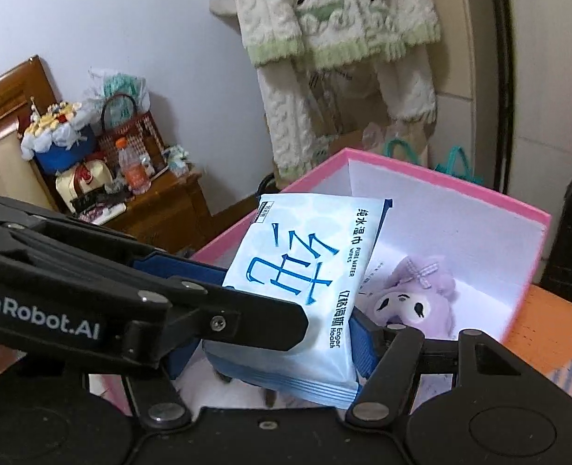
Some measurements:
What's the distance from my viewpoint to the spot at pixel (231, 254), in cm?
27.4 cm

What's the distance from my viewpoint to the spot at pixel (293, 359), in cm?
12.2 cm

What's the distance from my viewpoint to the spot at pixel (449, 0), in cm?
75.3 cm

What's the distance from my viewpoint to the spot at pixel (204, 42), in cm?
116.5 cm

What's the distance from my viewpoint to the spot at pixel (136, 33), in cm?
100.9 cm

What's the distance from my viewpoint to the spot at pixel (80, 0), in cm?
82.9 cm

